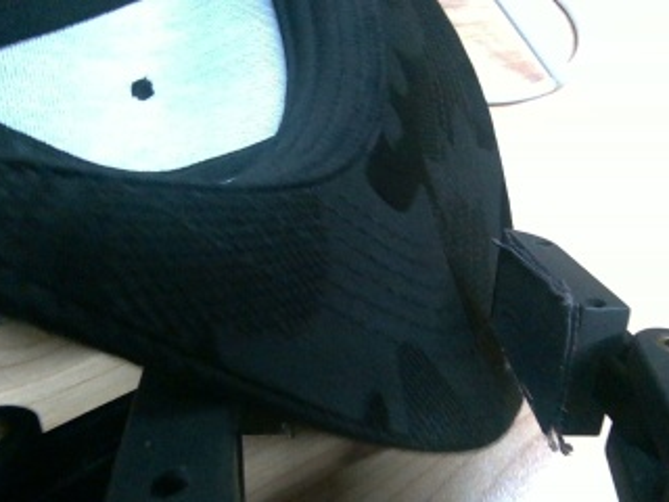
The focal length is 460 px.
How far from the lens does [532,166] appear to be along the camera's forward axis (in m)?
0.171

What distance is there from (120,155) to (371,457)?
0.436 ft

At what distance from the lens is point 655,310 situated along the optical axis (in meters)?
0.139

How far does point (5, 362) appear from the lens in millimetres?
128

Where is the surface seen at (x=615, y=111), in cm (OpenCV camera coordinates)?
(12.3, -6.1, 19.0)

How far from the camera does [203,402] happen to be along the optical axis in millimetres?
62

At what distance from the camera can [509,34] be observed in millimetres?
218

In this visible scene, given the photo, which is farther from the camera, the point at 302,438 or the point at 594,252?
the point at 594,252

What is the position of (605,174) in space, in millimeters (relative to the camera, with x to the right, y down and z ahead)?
(106, -30, 170)

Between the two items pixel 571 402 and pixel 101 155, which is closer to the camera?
pixel 571 402

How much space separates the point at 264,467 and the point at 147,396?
6.1 centimetres

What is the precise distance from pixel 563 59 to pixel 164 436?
0.755ft

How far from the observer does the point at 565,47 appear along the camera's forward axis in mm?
214

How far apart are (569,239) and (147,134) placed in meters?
0.157

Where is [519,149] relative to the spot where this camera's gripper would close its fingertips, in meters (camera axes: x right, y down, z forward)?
(0.057, -0.048, 0.063)

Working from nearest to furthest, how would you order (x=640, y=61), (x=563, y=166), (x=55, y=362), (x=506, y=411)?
(x=506, y=411)
(x=55, y=362)
(x=563, y=166)
(x=640, y=61)

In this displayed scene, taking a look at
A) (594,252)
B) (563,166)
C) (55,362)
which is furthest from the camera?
(563,166)

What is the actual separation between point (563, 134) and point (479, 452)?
0.133 metres

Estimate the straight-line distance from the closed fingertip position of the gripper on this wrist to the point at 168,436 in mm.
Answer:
68

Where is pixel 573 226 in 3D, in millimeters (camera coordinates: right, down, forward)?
(85, -9, 156)

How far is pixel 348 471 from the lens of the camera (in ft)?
0.370

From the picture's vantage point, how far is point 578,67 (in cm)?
20.5

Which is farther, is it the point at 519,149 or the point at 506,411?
the point at 519,149

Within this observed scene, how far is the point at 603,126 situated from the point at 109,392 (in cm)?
20.5

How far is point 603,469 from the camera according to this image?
113 mm

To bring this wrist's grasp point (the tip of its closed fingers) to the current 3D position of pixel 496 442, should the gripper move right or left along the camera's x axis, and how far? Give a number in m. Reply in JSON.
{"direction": "right", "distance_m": 0.024}

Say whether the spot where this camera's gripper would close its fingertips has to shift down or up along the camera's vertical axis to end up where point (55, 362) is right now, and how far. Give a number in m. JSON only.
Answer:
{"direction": "down", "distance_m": 0.023}
